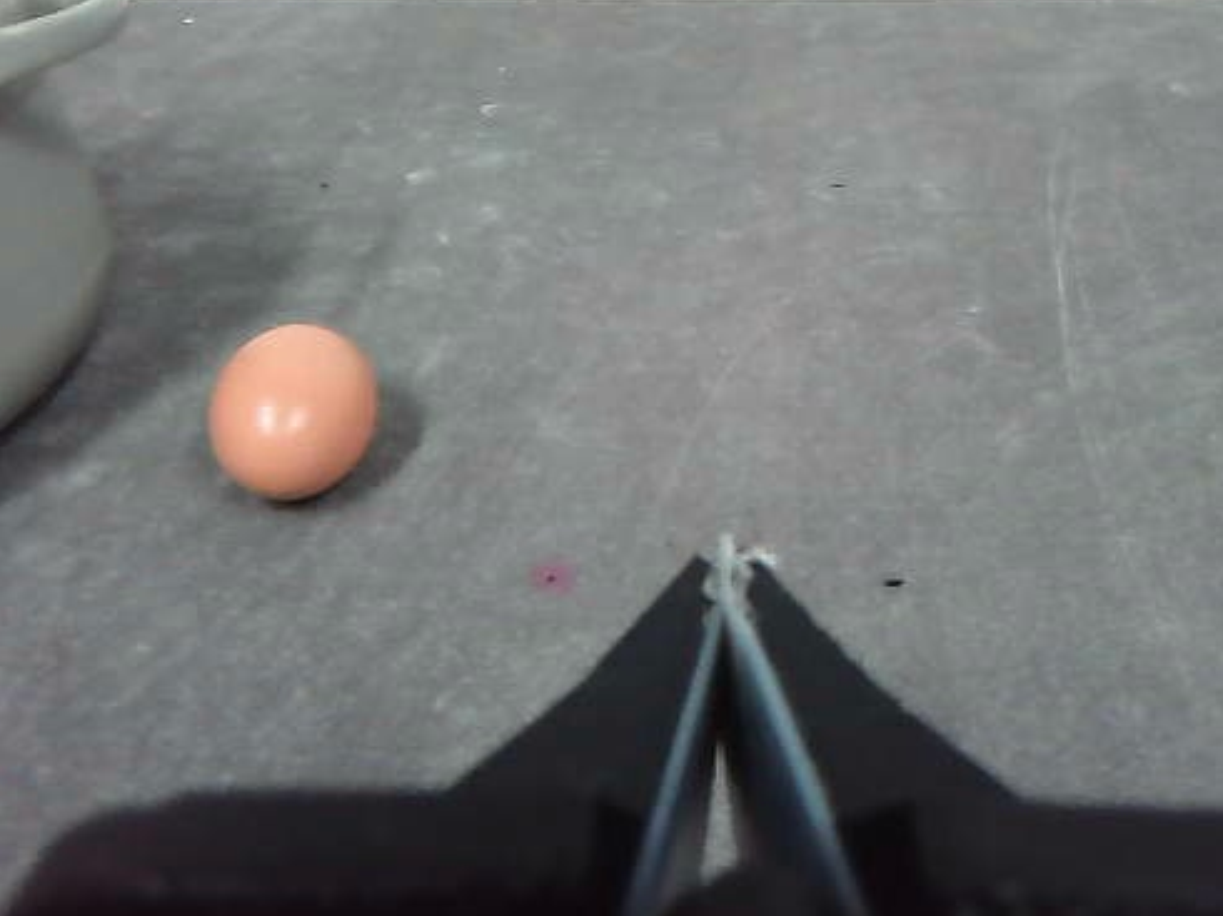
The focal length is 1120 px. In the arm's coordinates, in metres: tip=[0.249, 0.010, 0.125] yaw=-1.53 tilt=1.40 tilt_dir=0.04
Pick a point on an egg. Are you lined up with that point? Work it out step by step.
Egg: pixel (293, 410)
Spot straight below the gripper: below the image
Offset right in the image ≈ -0.116 m
Offset up in the image ≈ 0.151 m
Image right, in the arm's axes = (cos(yaw), sin(yaw)) = (cos(-1.53), sin(-1.53)) = (0.041, -0.999)
Image up, in the arm's axes = (-sin(yaw), cos(yaw)) = (0.999, 0.041)
Move = offset right × image right + offset up × image up = -0.116 × (0.041, -0.999) + 0.151 × (0.999, 0.041) = (0.146, 0.122) m
Target = tip + move = (0.249, 0.010) + (0.146, 0.122) = (0.395, 0.132) m
Length of the move = √(0.146² + 0.122²) = 0.190 m
Lined up (within 0.02 m)? 0.190 ≥ 0.02, so no
